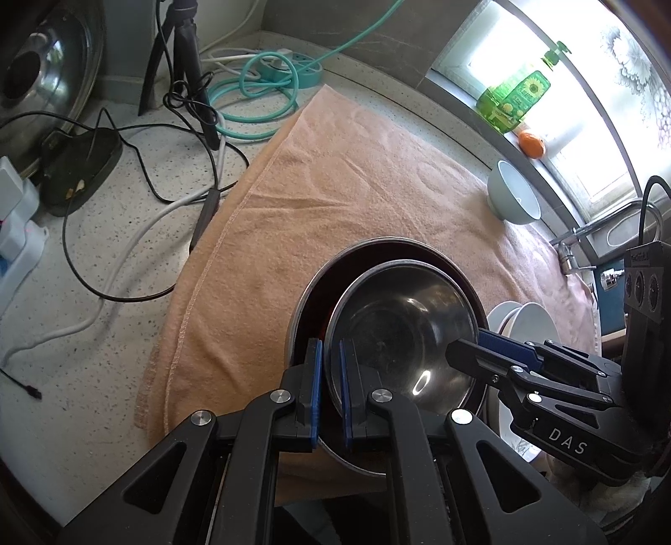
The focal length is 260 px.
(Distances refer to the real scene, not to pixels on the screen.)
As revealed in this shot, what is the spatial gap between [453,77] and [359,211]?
1.663ft

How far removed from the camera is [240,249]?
19.3 cm

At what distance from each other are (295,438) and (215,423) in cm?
2.5

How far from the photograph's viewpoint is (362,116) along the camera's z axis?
0.309 metres

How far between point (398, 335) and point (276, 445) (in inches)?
4.89

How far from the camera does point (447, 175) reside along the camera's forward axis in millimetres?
327

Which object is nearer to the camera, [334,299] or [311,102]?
[334,299]

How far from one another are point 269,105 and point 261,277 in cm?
28.1

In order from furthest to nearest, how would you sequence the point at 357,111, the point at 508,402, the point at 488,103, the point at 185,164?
the point at 488,103 → the point at 357,111 → the point at 185,164 → the point at 508,402

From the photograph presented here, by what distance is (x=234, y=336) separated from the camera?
172 millimetres

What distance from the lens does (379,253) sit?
0.150 m

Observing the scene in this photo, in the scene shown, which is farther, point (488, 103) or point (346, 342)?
point (488, 103)

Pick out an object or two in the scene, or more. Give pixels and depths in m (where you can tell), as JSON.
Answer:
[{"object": "tripod", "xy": [188, 63]}, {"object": "peach towel", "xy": [335, 176], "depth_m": 0.249}, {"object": "steel bowl", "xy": [402, 327], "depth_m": 0.173}]

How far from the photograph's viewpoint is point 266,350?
17.7cm

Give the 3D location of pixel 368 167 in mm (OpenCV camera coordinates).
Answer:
(42, -125, 269)

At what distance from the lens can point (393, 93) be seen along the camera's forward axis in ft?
1.354

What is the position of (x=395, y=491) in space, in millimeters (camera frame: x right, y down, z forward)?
(15, 49, 43)

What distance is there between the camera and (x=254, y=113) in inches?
11.60
